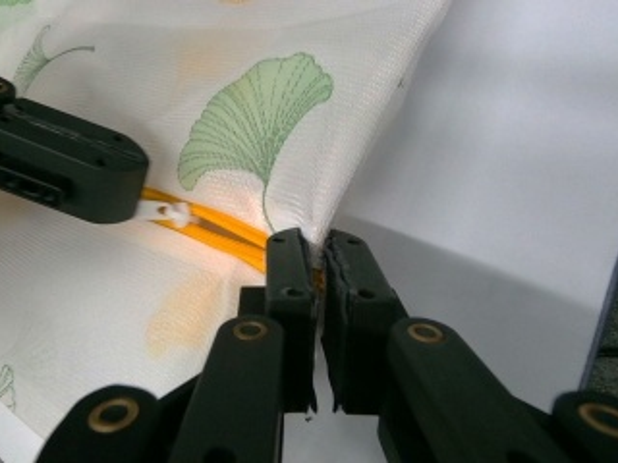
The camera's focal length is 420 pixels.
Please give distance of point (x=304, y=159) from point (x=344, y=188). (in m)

As the crow flies, point (x=304, y=159) to point (x=344, y=188) is 0.015m.

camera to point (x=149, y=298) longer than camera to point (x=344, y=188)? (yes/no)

yes

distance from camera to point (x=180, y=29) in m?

The range from the camera to point (x=180, y=29) is 0.164m.

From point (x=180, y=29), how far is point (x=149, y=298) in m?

The distance separating point (x=180, y=29) and point (x=149, y=298) is roughly 0.107m.

